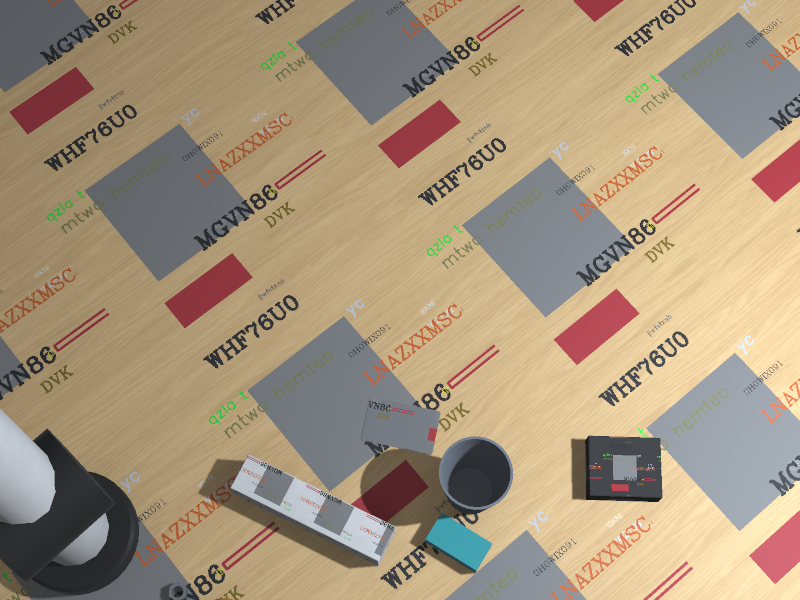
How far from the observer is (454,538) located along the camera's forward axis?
58.20 inches

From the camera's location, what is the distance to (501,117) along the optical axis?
168.1 centimetres

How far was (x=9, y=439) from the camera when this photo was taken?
3.921 ft

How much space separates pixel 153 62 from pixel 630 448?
0.789 meters

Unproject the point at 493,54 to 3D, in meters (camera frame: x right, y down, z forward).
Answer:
(0.123, -0.324, 1.712)

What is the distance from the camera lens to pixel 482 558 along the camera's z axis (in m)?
1.471

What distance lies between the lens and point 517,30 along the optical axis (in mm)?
1724

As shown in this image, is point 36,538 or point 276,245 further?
point 276,245

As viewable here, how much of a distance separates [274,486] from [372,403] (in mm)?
159

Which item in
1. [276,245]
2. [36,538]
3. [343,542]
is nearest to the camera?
[36,538]

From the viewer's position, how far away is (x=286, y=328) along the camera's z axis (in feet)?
5.192

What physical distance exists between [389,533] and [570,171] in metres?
0.523

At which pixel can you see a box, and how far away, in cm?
(313, 509), 147.0 cm

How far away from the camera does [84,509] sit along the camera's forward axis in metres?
1.287

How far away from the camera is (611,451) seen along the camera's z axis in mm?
1508

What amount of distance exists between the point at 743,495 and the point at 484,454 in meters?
0.315

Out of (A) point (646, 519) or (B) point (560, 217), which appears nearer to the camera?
(A) point (646, 519)

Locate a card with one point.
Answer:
(401,425)

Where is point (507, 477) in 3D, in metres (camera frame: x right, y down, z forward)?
(0.119, 0.197, 1.439)
